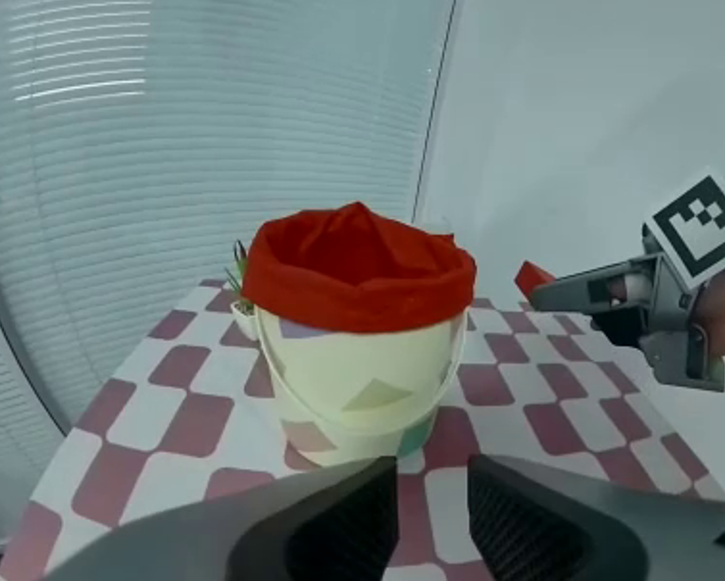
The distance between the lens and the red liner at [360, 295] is 165mm.
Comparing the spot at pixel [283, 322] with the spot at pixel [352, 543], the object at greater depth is the spot at pixel [283, 322].
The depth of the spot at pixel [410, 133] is 766mm.
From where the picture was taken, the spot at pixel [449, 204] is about 919mm away.
